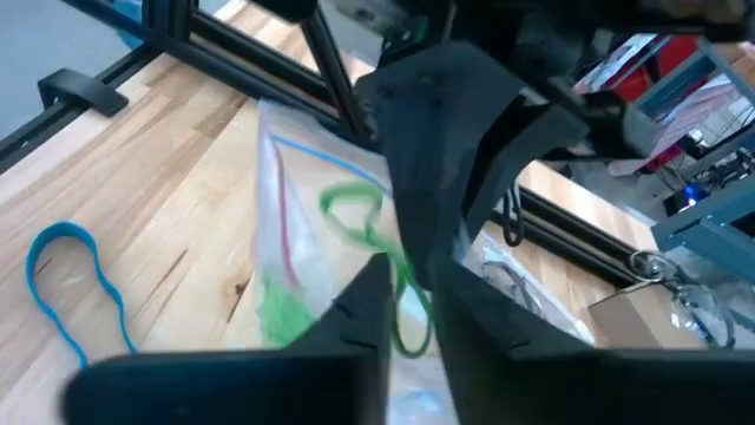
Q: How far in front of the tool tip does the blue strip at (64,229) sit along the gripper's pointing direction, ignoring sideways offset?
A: ~0.140 metres
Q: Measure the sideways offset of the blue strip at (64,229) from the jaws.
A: 0.223 metres left
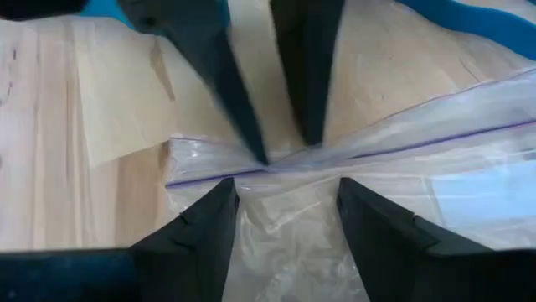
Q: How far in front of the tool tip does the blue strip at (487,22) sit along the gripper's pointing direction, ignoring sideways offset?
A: ~0.060 metres
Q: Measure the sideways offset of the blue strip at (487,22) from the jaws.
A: 0.105 metres right
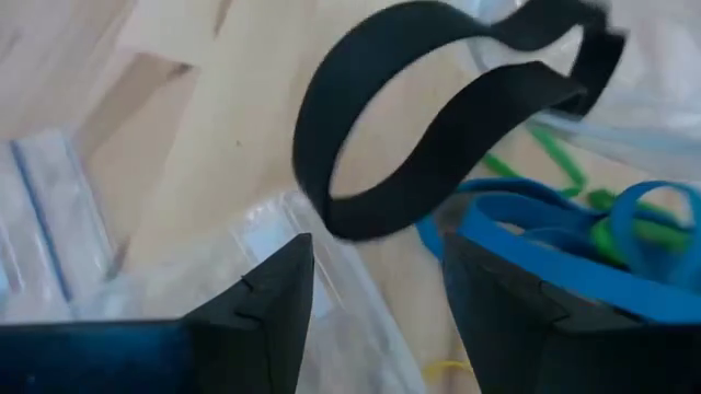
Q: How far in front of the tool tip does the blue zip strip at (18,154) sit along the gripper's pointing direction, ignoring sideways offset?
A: ~0.050 metres
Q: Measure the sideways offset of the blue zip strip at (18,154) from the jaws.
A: 0.151 metres left
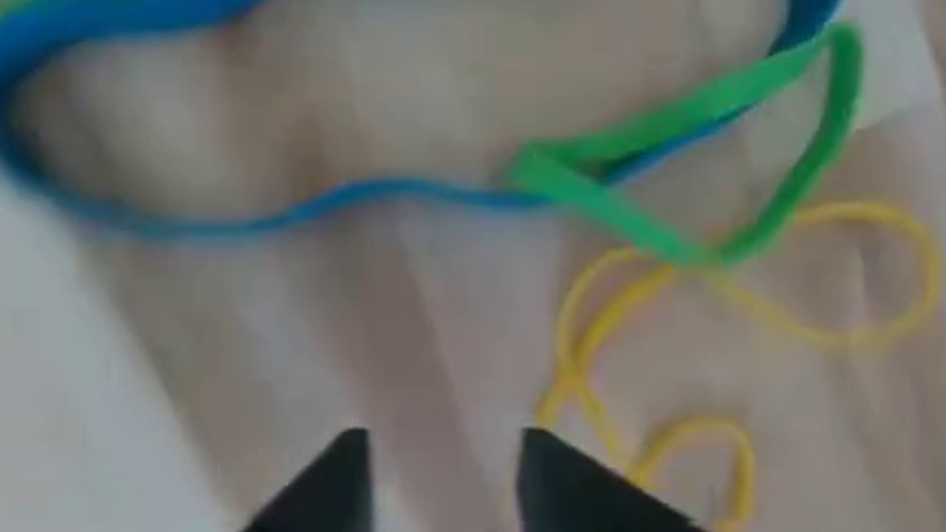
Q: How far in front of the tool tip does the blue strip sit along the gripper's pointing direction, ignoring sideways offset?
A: ~0.049 metres
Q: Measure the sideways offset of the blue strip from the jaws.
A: 0.065 metres left
